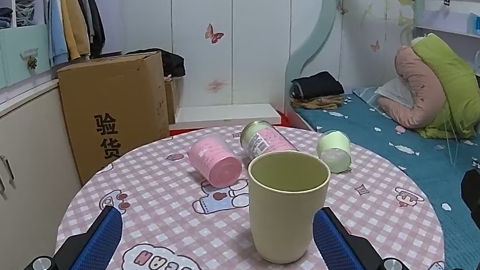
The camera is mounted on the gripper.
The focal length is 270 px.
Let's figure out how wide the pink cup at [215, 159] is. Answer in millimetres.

56 millimetres

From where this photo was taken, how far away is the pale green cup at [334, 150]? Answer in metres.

0.406 metres

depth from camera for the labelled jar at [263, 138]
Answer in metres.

0.411 metres

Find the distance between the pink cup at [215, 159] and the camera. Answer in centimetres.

38.5 centimetres

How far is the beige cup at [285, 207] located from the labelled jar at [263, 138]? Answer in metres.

0.200 metres

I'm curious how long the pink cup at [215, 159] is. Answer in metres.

0.085 metres

